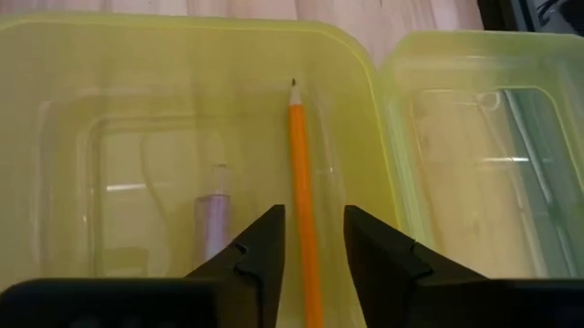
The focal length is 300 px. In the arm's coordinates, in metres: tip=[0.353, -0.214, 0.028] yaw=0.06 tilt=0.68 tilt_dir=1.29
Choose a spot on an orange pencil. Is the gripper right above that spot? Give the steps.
Orange pencil: at (298, 156)
Spot straight below the gripper: (301, 221)
Error right in the picture ≈ -0.002 m
Error up in the picture ≈ 0.029 m
Picture right, in the arm's axes = (cos(yaw), sin(yaw)) = (cos(0.06), sin(0.06)) = (0.998, 0.060)
Picture up, in the arm's axes = (-sin(yaw), cos(yaw)) = (-0.060, 0.998)
Move = error right × picture right + error up × picture up = -0.002 × (0.998, 0.060) + 0.029 × (-0.060, 0.998) = (-0.004, 0.029) m
Goal = tip + move = (0.353, -0.214) + (-0.004, 0.029) = (0.349, -0.185) m
Length of the move = √((-0.004)² + 0.029²) = 0.029 m
Lined up (within 0.02 m)? 0.029 ≥ 0.02, so no
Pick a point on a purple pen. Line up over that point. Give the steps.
Purple pen: at (214, 219)
Spot straight below the gripper: (301, 221)
Error right in the picture ≈ -0.037 m
Error up in the picture ≈ 0.000 m
Picture right, in the arm's axes = (cos(yaw), sin(yaw)) = (cos(0.06), sin(0.06)) = (0.998, 0.060)
Picture up, in the arm's axes = (-sin(yaw), cos(yaw)) = (-0.060, 0.998)
Move = error right × picture right + error up × picture up = -0.037 × (0.998, 0.060) + 0.000 × (-0.060, 0.998) = (-0.037, -0.002) m
Goal = tip + move = (0.353, -0.214) + (-0.037, -0.002) = (0.316, -0.216) m
Length of the move = √((-0.037)² + (-0.002)²) = 0.037 m
Lined up to begin with (within 0.02 m)? 0.037 ≥ 0.02, so no
